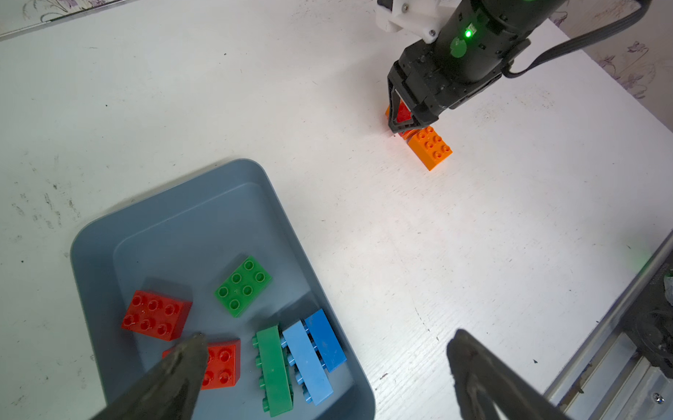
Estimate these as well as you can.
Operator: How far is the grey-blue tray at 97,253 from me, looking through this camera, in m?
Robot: around 0.236 m
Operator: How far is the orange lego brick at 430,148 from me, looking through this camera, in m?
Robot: around 0.322 m
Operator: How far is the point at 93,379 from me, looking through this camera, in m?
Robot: around 0.222 m
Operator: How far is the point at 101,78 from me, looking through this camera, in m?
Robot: around 0.312 m
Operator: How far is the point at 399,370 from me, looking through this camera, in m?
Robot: around 0.261 m
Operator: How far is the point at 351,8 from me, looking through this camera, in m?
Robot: around 0.411 m
